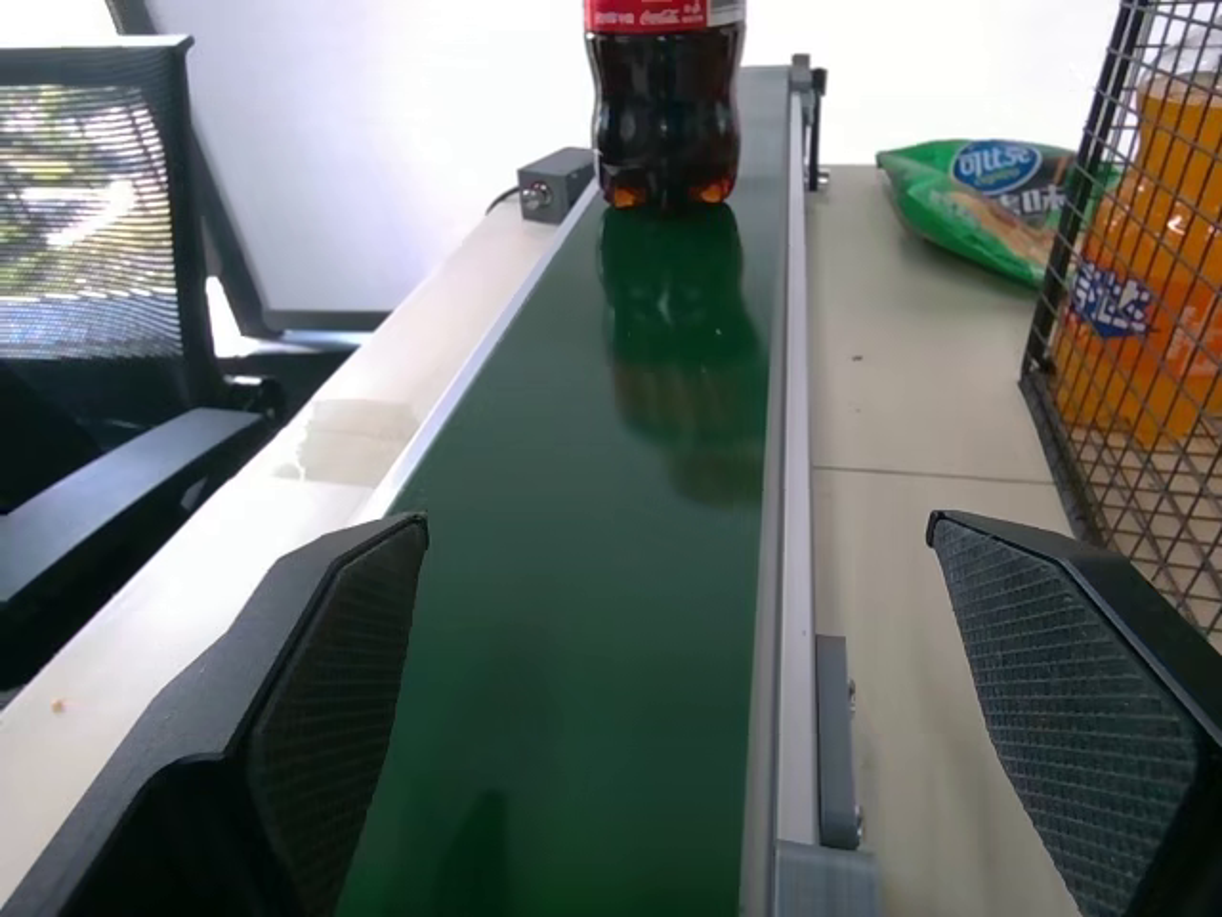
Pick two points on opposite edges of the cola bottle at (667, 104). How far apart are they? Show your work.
Actual size ≈ 5.5 cm
Opposite edges: (594, 104), (736, 104)
Apparent size = 736 - 594 = 142 px
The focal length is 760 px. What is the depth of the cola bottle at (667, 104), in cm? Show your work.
Distance from the camera = focal length · actual size / apparent size = 760 · 5.5 / 142 = 29.4 cm
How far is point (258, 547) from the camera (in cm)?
25.9
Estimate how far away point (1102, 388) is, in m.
0.258
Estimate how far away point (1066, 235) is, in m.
0.274
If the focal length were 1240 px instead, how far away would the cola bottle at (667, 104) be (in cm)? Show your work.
Distance from the camera = focal length · actual size / apparent size = 1240 · 5.5 / 142 = 48.0 cm
